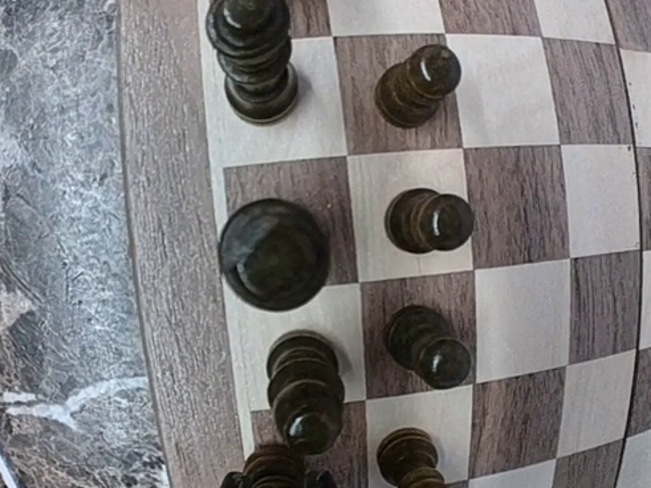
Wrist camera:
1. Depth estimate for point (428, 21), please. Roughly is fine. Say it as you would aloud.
Eleven centimetres
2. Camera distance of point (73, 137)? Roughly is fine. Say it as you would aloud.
Twelve centimetres
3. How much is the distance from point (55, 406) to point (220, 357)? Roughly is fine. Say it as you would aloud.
Seven centimetres
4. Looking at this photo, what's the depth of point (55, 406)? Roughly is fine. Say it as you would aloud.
Thirteen centimetres
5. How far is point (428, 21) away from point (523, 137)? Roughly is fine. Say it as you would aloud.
Four centimetres
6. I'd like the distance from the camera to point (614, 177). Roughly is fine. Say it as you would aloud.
Eleven centimetres
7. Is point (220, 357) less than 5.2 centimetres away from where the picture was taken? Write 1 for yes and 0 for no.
0
